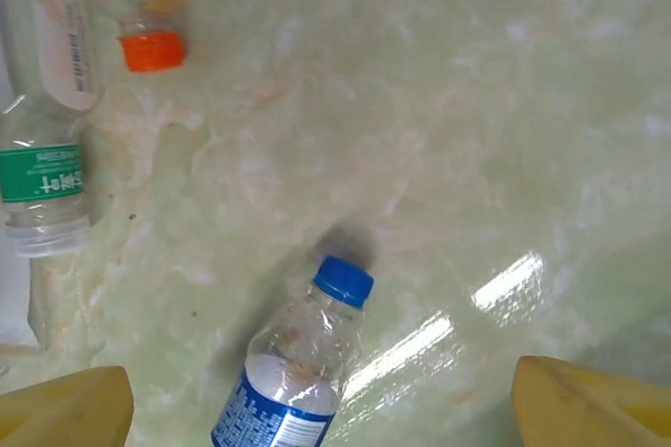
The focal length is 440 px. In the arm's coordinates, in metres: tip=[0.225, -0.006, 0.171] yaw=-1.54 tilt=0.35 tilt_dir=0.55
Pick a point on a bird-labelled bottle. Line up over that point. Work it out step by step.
Bird-labelled bottle: at (44, 24)
Spot straight below the gripper: (369, 238)
Offset right in the image ~ -0.155 m
Offset up in the image ~ 0.117 m
Image right, in the arm's axes = (cos(yaw), sin(yaw)) = (cos(-1.54), sin(-1.54)) = (0.031, -1.000)
Image up, in the arm's axes = (-sin(yaw), cos(yaw)) = (1.000, 0.031)
Move = offset right * image right + offset up * image up = -0.155 * (0.031, -1.000) + 0.117 * (1.000, 0.031) = (0.112, 0.159) m
New position = tip + move = (0.225, -0.006) + (0.112, 0.159) = (0.337, 0.153) m
Length of the move = sqrt(0.112**2 + 0.159**2) = 0.194 m
Lined up already (within 0.02 m)? 0.194 >= 0.02, so no
